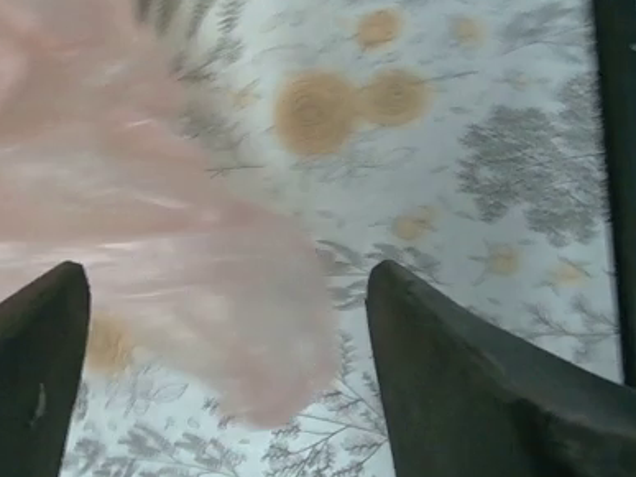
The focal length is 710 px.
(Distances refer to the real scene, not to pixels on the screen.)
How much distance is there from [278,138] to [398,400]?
0.888 feet

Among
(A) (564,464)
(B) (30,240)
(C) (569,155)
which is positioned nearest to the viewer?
(A) (564,464)

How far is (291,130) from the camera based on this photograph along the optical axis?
382mm

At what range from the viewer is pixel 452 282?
364 millimetres

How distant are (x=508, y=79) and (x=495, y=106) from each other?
1.5cm

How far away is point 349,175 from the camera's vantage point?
14.77 inches

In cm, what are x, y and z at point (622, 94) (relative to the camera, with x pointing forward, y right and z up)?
(32.0, 13.0, 6.3)

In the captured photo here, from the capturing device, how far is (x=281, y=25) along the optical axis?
0.385 meters

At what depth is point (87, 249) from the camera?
27.8 centimetres

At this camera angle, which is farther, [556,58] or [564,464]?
[556,58]

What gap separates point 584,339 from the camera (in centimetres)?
35.2

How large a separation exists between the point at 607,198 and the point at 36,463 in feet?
1.014

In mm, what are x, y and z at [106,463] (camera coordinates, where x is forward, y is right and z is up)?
(391, -118, -124)

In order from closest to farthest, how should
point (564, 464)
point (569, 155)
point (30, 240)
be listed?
point (564, 464), point (30, 240), point (569, 155)

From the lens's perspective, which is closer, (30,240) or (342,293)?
(30,240)

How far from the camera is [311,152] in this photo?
1.244 feet

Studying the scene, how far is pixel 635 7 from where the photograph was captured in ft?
1.049

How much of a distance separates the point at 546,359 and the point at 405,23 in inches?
12.13

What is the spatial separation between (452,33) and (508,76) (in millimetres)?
36

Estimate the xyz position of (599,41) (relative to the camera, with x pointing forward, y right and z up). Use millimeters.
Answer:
(349, 132, 94)

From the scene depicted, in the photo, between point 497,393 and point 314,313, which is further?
point 314,313

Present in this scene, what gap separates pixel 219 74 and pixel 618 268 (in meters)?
0.224

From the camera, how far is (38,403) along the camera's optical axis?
109mm
